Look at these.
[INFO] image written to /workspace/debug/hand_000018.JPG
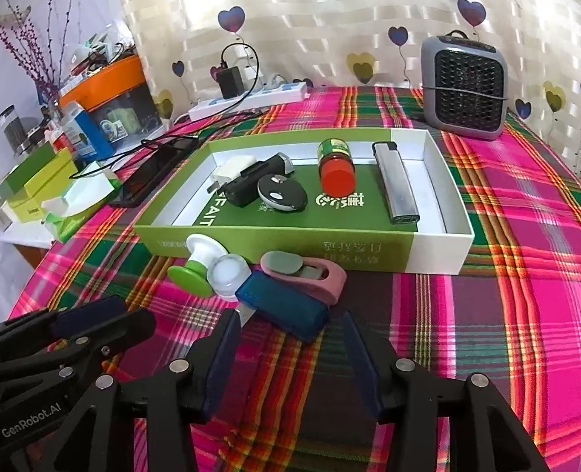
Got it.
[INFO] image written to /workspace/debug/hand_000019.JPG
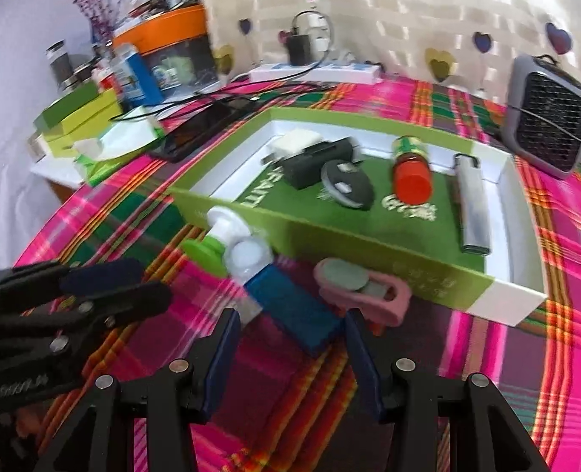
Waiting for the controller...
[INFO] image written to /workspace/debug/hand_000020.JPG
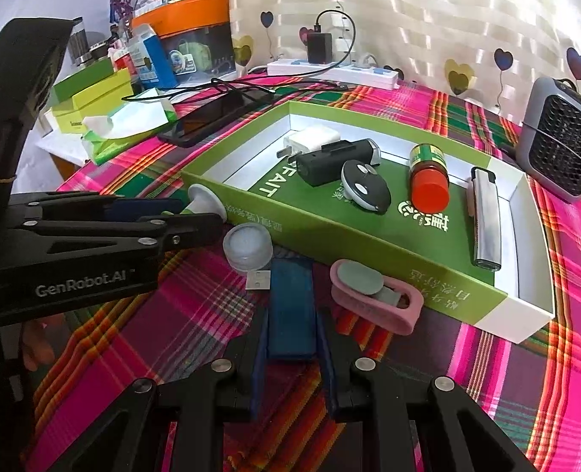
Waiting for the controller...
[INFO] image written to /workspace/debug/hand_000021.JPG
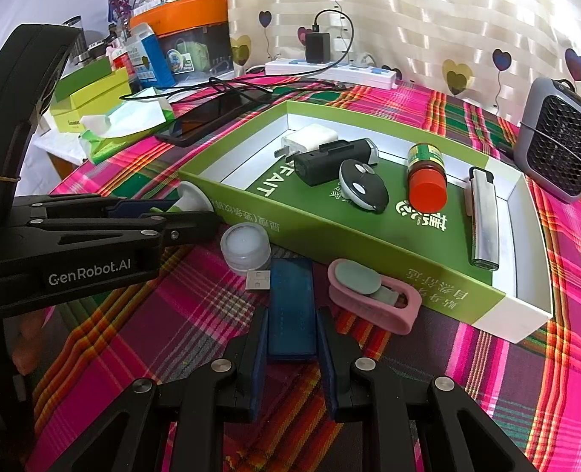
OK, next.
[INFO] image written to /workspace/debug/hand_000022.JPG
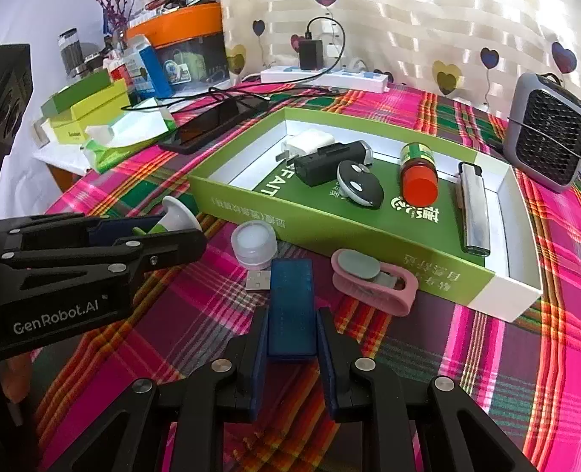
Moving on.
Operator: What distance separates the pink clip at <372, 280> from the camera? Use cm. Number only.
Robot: 12.6
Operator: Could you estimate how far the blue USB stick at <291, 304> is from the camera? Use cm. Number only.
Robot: 11.6
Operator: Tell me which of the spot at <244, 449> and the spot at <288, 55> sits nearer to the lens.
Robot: spot at <244, 449>
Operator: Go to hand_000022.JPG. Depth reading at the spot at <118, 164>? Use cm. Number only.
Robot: 29.0
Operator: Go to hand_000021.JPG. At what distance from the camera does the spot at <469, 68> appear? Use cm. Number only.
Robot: 33.6
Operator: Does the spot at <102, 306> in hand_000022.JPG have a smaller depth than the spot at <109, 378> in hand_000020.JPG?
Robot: yes
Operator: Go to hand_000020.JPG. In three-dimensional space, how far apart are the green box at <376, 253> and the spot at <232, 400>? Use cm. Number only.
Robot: 8.8
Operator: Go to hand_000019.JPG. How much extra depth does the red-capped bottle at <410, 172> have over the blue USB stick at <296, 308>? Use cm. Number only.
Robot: 3.3
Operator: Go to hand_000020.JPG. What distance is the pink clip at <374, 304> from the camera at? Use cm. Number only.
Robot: 11.1
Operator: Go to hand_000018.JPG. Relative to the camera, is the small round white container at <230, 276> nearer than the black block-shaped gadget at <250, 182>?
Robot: yes
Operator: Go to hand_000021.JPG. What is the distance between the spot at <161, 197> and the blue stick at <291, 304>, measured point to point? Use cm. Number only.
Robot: 15.4
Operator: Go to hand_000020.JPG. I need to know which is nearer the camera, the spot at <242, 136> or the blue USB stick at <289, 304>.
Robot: blue USB stick at <289, 304>
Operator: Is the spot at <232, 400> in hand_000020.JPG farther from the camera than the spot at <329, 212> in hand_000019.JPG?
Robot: no
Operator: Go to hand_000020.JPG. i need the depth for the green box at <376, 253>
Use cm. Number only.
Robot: 11.8
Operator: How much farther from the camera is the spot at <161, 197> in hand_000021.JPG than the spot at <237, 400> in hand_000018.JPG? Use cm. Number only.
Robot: 8.9
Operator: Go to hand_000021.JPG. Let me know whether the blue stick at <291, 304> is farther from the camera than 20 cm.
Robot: no
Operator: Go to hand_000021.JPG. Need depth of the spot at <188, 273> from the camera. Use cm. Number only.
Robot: 14.9
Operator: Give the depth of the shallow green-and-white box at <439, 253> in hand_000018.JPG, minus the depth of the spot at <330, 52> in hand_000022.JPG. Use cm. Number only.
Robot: -34.6
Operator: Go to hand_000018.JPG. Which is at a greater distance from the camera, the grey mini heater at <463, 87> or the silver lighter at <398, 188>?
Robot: grey mini heater
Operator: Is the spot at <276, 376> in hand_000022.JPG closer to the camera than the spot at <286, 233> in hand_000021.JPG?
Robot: yes
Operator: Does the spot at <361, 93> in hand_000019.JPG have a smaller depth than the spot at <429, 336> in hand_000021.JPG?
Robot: no
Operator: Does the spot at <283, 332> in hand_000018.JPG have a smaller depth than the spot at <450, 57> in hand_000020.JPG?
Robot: yes
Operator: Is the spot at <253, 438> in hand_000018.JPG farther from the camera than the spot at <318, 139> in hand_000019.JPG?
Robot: no
